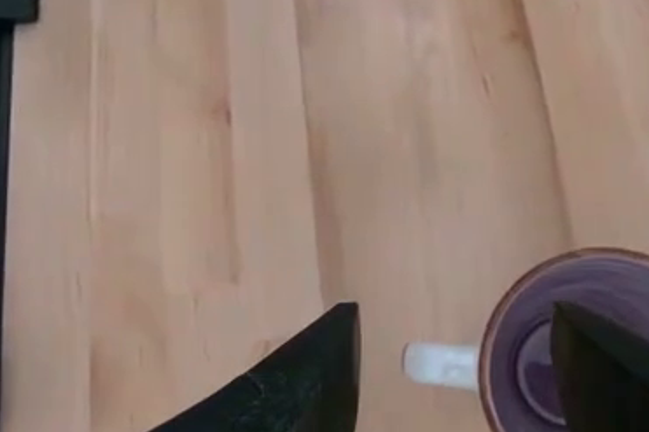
Copying the photo's arrangement of the mug at (616,282) and the pale handle at (441,364) onto a shelf, which side would the pale handle at (441,364) occupy, right or left?
Left
Is it false or true that the pale handle at (441,364) lies on the side of the mug at (616,282) opposite the right?
True
Treated as a south-up map, would the mug at (616,282) lie to the north of the pale handle at (441,364)?
No
